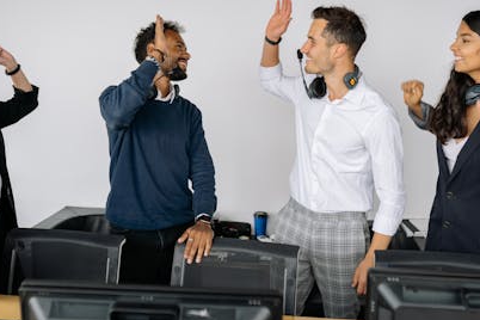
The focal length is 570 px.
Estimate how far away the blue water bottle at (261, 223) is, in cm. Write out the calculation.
Endpoints: (260, 211), (260, 237)
Real span ≈ 18.3 cm
Apparent span = 237 − 211 = 26 px
Depth = focal length × real span / apparent span = 570 × 18.3 / 26 = 401.2 cm
